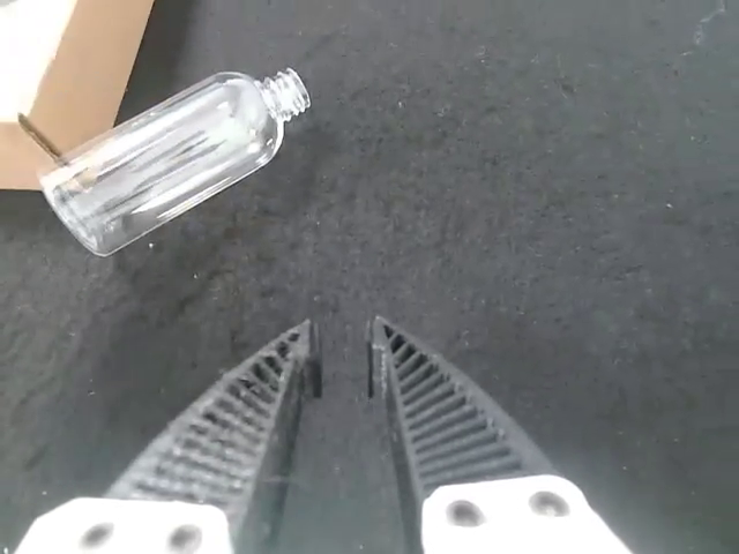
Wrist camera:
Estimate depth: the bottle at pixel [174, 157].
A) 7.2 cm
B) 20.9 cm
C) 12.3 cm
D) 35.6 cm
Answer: B
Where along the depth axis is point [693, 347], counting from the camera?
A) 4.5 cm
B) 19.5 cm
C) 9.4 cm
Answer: B
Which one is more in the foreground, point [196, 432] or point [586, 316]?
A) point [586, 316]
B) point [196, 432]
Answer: B
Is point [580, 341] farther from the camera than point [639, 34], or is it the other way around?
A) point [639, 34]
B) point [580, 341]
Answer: A
